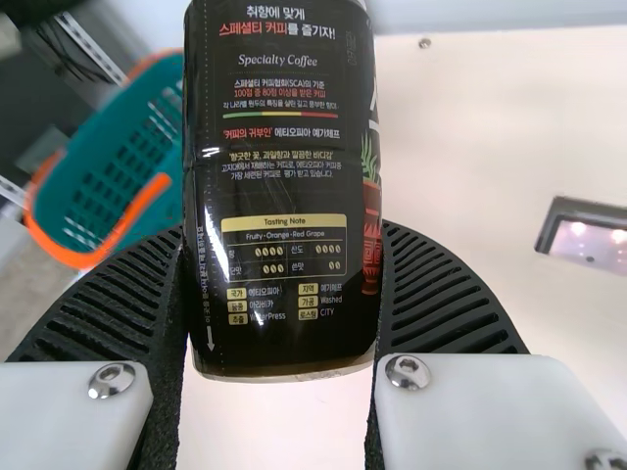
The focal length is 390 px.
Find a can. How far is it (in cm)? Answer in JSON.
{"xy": [284, 250], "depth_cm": 9.4}
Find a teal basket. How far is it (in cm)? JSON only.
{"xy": [129, 142], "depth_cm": 62.2}
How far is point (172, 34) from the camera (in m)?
0.86
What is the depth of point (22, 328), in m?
1.84
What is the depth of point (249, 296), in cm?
9.4
